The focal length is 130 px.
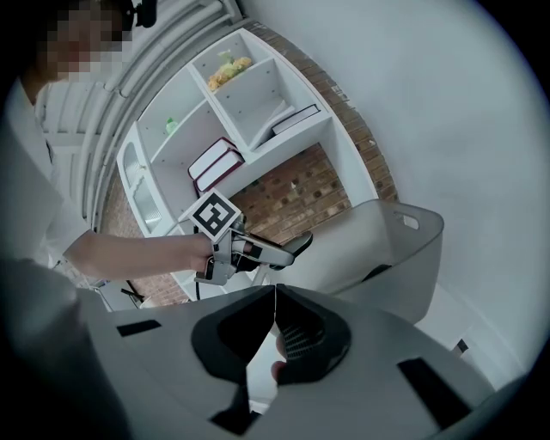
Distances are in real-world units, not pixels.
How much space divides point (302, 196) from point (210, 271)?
580mm

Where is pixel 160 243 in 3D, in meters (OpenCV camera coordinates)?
(-0.201, 0.037, 0.182)

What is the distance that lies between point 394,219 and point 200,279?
1.435ft

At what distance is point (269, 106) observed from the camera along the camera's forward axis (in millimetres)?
518

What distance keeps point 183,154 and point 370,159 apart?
3.241 ft

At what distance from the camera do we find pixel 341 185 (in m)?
0.63

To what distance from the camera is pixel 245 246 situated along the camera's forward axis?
0.21m

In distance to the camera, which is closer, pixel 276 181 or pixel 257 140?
pixel 257 140

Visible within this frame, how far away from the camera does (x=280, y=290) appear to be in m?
0.10

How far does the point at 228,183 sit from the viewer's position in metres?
0.44

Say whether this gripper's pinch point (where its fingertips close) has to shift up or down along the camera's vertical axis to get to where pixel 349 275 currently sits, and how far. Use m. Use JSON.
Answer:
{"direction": "down", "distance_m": 0.127}

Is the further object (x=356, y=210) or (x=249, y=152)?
(x=249, y=152)

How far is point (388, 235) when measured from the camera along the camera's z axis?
11.78 inches

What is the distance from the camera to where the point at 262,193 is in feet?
2.31

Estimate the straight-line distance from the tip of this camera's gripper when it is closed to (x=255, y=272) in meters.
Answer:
0.57

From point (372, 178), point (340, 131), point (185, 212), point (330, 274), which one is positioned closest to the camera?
point (340, 131)

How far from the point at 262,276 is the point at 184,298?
54.78 inches

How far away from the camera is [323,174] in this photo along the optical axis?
0.63 meters

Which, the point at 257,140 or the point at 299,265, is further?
the point at 299,265

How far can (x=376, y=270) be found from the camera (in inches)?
12.14

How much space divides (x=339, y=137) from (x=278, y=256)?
41.6 centimetres

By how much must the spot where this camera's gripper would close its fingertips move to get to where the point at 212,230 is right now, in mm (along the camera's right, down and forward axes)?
(-89, -40, 82)

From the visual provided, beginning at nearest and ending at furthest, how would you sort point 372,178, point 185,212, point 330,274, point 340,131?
point 340,131
point 330,274
point 185,212
point 372,178

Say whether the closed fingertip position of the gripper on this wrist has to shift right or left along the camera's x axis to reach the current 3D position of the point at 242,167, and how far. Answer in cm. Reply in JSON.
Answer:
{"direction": "left", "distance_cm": 9.7}

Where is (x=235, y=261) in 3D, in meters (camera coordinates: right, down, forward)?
(-0.074, 0.073, 0.231)

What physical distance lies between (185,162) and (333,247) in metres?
0.84

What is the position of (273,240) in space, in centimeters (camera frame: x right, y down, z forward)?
(-1.1, 10.6, 76.7)
